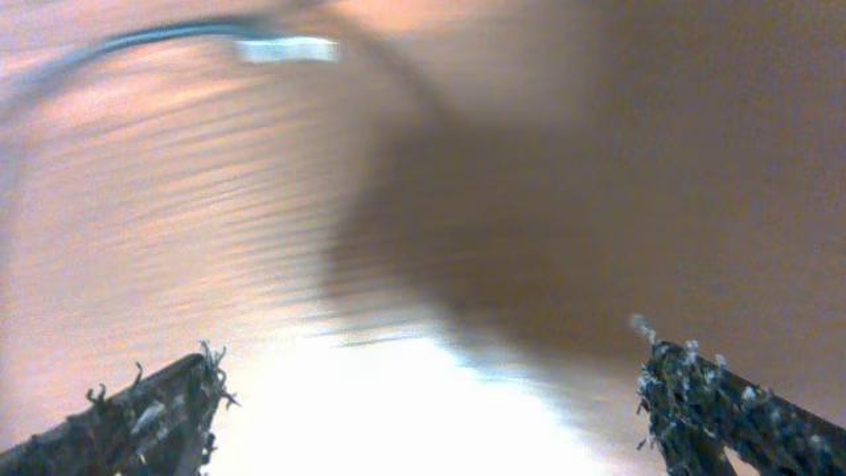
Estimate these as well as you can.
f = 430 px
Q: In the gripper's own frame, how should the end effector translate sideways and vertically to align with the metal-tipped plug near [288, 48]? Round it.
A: left: 4 cm, then up: 7 cm
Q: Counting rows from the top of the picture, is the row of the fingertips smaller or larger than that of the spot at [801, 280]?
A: larger
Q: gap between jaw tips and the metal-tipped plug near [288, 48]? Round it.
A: approx. 12 cm
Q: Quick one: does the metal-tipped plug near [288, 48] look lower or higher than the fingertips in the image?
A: higher
